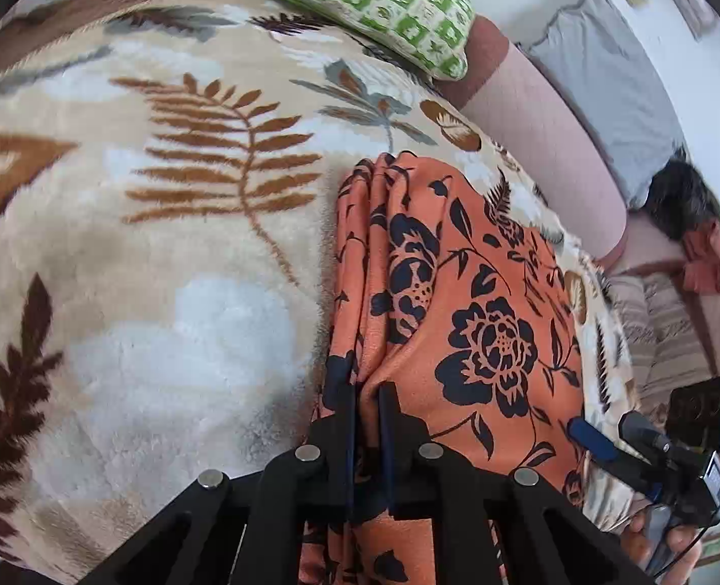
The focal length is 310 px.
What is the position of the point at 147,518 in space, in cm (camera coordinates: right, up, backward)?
(-7.9, -8.1, -7.1)

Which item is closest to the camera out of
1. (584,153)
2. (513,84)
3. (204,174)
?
(204,174)

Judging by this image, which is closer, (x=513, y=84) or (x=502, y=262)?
(x=502, y=262)

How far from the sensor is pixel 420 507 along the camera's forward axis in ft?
0.20

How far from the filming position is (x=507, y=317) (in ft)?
0.53

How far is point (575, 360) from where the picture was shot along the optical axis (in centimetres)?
20.7

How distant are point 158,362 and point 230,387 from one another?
2.9 centimetres

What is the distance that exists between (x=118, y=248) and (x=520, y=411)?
0.20 m

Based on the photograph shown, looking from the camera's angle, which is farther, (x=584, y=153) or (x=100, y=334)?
(x=584, y=153)

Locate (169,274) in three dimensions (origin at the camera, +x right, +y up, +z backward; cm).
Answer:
(-7.2, 0.8, -10.3)

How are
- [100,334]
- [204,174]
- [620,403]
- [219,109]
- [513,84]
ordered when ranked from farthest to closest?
[513,84] → [620,403] → [219,109] → [204,174] → [100,334]

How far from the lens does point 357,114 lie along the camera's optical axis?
0.26 meters

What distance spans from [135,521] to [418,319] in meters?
0.14

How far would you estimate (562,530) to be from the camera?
43mm

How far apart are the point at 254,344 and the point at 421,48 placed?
18.48 inches

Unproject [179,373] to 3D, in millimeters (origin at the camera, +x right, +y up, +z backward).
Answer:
(-64, -28, -94)

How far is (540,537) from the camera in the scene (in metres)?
0.04

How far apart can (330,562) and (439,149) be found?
1.276 ft

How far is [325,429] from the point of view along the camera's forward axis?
0.281 ft

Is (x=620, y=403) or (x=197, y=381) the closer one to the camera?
(x=197, y=381)

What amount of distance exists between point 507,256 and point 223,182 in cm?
18.4

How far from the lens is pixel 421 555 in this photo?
0.08m

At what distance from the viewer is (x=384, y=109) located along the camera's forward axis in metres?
0.30
